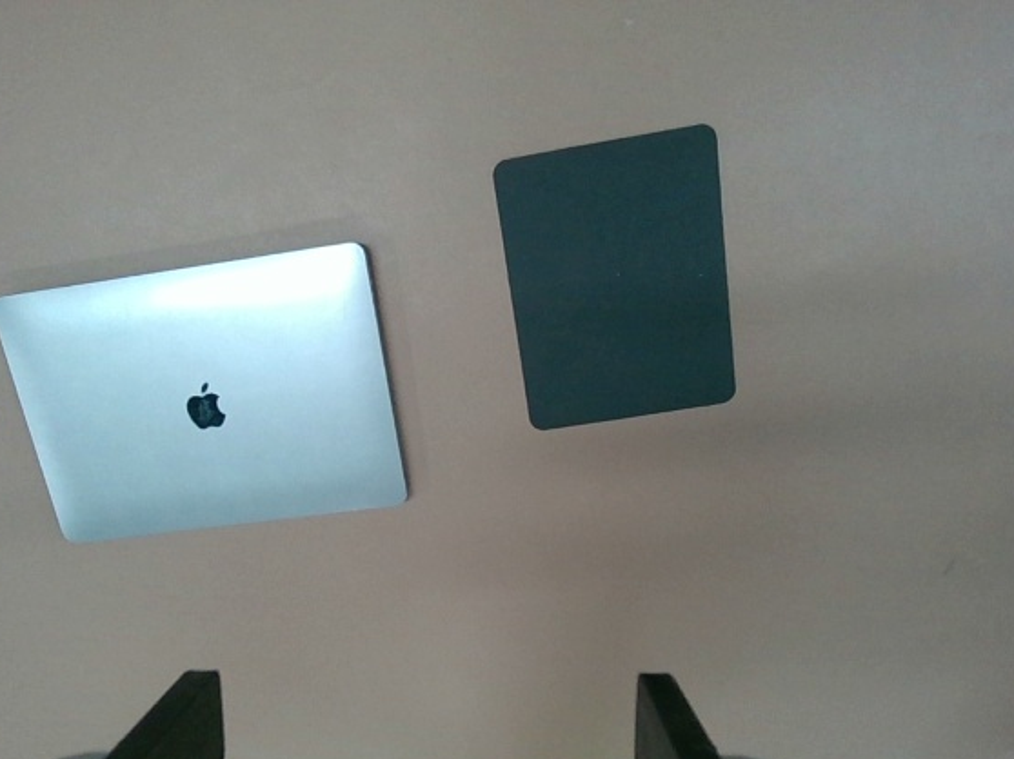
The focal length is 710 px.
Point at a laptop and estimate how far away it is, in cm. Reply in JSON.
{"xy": [215, 394], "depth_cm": 56.3}
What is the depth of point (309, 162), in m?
0.522
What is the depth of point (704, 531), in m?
0.591
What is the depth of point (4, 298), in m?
0.550
